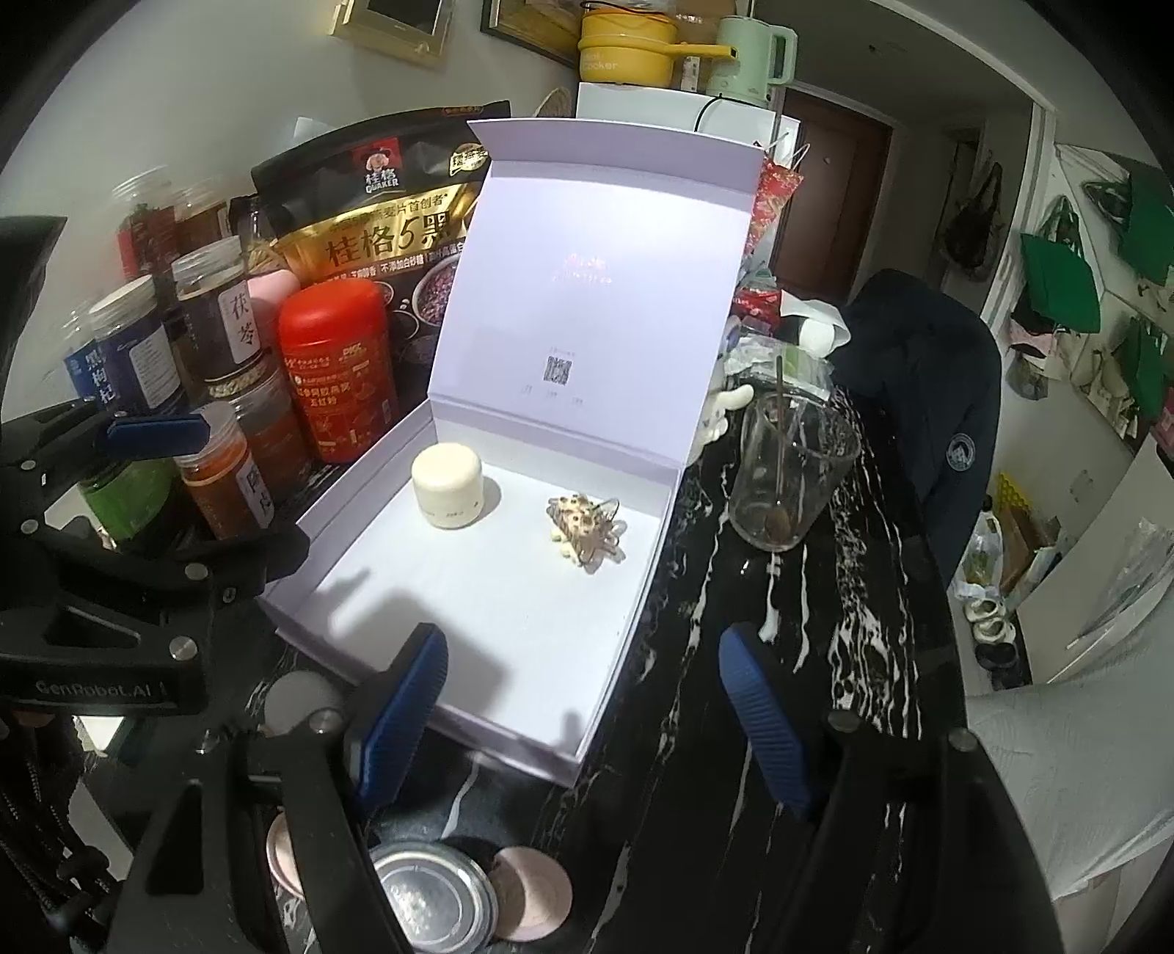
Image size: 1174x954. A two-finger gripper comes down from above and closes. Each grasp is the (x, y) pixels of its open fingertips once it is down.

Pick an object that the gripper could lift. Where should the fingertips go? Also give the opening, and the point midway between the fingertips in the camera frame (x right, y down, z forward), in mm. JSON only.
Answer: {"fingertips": [[404, 500], [496, 486]], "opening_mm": 73, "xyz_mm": [-103, -11, 338]}

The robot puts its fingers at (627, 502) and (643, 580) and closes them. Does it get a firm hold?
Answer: No

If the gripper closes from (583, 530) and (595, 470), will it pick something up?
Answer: No

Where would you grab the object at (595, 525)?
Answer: [[533, 502], [617, 565]]

